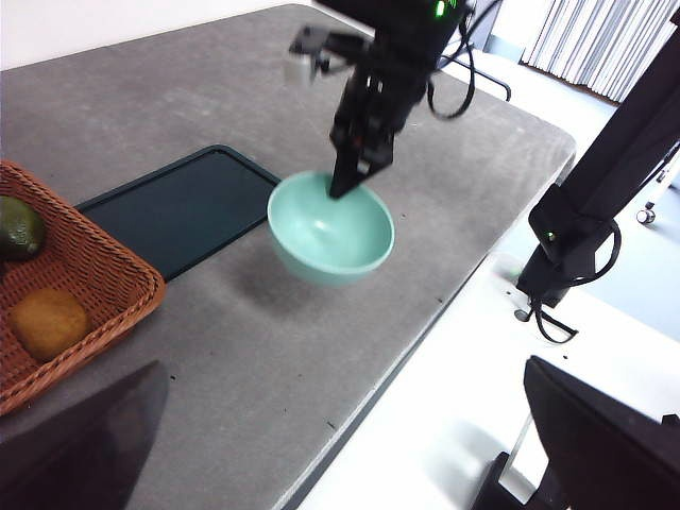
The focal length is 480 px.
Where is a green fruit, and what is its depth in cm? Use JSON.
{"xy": [18, 227], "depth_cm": 48.5}
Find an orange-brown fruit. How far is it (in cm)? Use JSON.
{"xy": [49, 323], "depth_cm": 42.0}
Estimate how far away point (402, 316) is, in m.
0.575
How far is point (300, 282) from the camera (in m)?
0.582
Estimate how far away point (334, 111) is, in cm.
89.4
